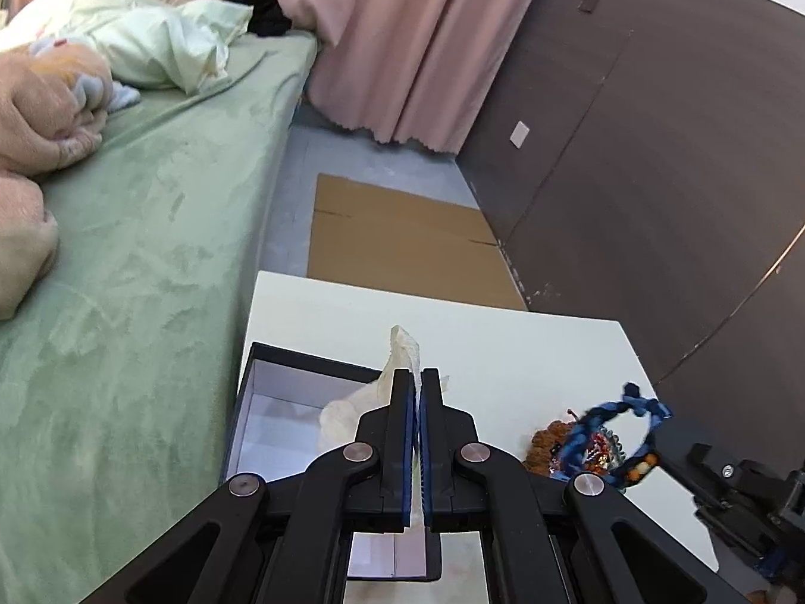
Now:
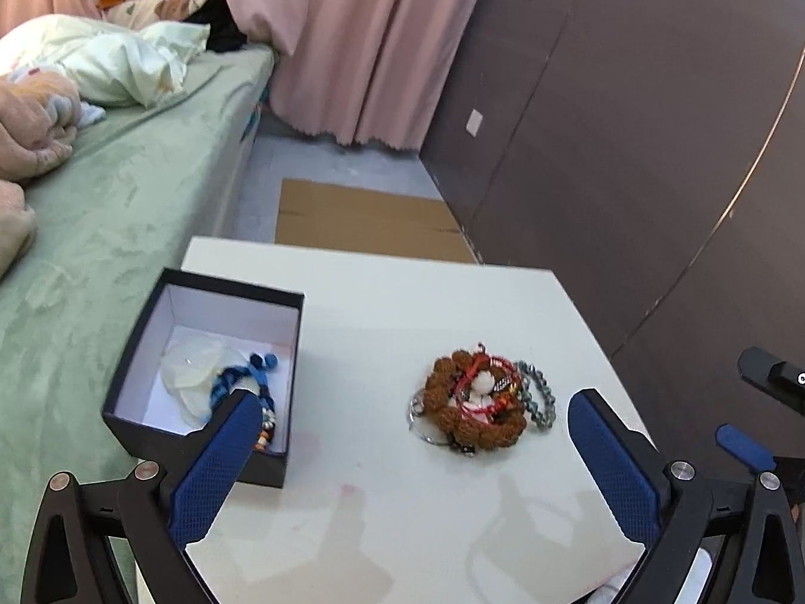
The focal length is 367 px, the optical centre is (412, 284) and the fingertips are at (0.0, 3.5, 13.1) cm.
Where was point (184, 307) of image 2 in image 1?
[269, 381]
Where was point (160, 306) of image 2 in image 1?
[245, 387]
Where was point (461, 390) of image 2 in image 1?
[559, 465]
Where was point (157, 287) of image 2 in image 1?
[244, 360]
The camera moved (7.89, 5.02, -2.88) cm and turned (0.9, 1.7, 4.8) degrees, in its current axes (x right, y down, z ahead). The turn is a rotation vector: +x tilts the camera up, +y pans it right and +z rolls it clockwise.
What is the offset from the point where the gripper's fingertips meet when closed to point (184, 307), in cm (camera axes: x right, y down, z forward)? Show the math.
Match in image 1: (269, 381)
Lens distortion: large, but it has little effect on this depth
Without the rotation = (269, 381) rotated by (-0.9, -1.7, -4.8) degrees = (265, 401)
Shift in y = 401 - 307 = 94 px
Pixels from centre = 401 - 284 = 117 px
Depth = (focal length * move down - pixels from centre * move ahead) / shift = (367 * 5.02 - 117 * (-2.88)) / 94 = (1842.34 - (-336.96)) / 94 = 2179.3 / 94 = 23.2 cm
Right of the camera ≈ -16.8 cm
Down from the camera ≈ 1.7 cm
Offset = (right, down, depth) - fingertips = (-16.8, 1.7, 23.2) - (0.0, 3.5, 13.1) = (-16.8, -1.8, 10.1) cm
Between the fingers? no
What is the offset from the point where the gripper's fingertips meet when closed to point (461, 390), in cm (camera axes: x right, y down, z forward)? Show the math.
Match in image 1: (559, 465)
Lens distortion: too large to triangulate
Estimated depth ≈ 26.8 cm
Right of the camera ≈ 3.7 cm
Down from the camera ≈ 8.0 cm
Offset = (right, down, depth) - fingertips = (3.7, 8.0, 26.8) - (0.0, 3.5, 13.1) = (3.7, 4.5, 13.7) cm
Between the fingers? no
